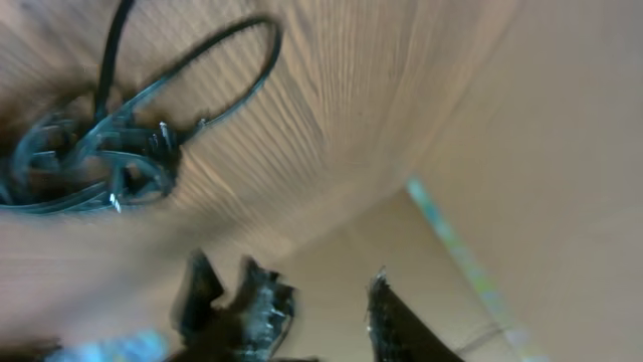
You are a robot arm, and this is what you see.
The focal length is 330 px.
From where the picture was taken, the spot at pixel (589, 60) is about 0.328 m away.
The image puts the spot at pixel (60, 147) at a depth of 0.192 m.
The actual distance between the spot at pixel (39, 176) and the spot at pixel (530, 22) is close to 0.473 m.
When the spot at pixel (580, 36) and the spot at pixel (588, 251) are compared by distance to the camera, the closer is the spot at pixel (580, 36).
